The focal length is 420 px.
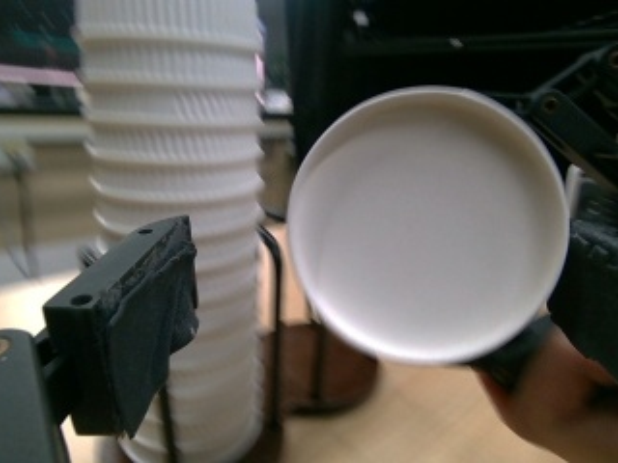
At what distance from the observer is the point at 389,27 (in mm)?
1418

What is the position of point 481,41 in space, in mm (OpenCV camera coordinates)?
(468, -514, 1104)

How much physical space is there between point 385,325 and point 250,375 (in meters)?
0.146

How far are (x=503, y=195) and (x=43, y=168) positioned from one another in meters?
1.563

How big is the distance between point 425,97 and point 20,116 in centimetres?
151.0

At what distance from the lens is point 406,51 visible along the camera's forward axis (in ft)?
4.227

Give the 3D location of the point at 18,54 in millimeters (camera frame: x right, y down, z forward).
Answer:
(-1034, -630, 1540)

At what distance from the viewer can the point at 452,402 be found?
29.8 centimetres

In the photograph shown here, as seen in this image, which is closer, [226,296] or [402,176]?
[402,176]

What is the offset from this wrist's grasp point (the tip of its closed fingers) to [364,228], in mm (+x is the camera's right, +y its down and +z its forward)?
(-1, -3, 2)

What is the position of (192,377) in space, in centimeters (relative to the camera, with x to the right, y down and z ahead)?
(-5.5, 7.0, 20.2)

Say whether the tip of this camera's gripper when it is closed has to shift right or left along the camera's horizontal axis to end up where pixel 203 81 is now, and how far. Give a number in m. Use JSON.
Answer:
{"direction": "left", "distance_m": 0.057}

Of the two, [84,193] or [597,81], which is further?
[84,193]

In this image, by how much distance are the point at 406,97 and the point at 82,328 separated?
8.7 centimetres

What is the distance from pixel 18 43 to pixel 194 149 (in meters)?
1.794

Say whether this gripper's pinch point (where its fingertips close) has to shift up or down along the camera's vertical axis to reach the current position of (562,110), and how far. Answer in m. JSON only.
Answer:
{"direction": "up", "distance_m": 0.040}

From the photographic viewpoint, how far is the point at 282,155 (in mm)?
1965

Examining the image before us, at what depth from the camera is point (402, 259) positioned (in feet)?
0.362

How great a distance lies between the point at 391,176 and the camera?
0.111m

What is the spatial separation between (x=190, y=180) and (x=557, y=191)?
0.135m

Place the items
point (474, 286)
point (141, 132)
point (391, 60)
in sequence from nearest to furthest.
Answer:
point (474, 286) → point (141, 132) → point (391, 60)

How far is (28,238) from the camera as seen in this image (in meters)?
1.377

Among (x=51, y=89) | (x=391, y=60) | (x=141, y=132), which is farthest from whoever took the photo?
(x=51, y=89)

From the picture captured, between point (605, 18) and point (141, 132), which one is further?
point (605, 18)

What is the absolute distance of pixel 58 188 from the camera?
1.414 meters

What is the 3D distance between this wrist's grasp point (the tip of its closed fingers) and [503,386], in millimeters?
85

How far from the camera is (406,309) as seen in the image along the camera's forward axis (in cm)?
10.7
